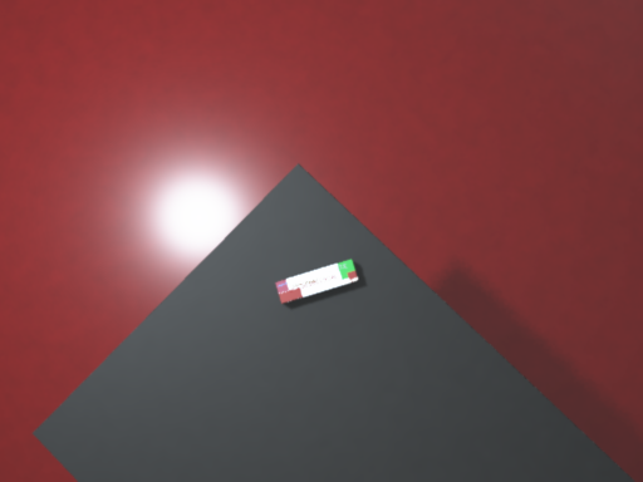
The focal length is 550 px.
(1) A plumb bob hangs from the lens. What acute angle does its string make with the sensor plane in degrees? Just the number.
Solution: 84
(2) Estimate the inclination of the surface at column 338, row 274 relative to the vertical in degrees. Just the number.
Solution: 90
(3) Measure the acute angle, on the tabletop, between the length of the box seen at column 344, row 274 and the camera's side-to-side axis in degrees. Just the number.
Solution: 17
